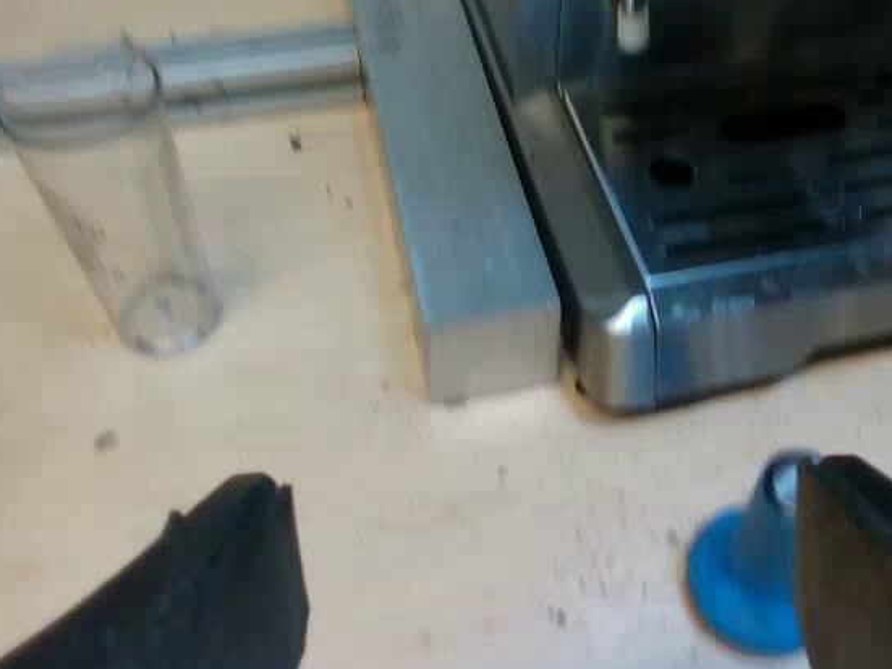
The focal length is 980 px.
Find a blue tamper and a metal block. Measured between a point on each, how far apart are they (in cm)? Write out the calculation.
Blue tamper: at (748, 575), depth ≈ 31.5 cm
Metal block: at (452, 216), depth ≈ 37.5 cm
Gap across the image ≈ 15.7 cm
Depth gap = 37.5 - 31.5 = 6.0 cm
Total distance = sqrt(gap across the image^2 + depth gap^2) = sqrt(15.7^2 + 6.0^2) = 16.8 cm
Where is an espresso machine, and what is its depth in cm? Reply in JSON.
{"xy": [768, 183], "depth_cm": 38.2}
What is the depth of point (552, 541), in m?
0.35
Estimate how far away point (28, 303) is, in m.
0.41
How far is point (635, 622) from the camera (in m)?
0.33
